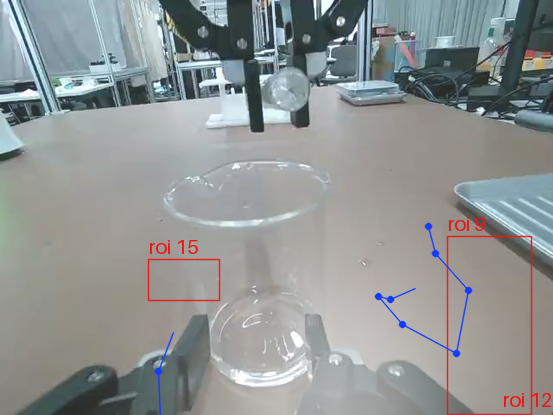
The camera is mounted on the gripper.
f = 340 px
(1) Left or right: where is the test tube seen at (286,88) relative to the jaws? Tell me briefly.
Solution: Relative to the end effector, the test tube seen at (286,88) falls on the right.
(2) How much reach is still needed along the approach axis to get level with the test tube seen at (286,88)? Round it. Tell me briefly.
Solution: The axial distance from the jaws to the test tube seen at (286,88) is 4 inches.
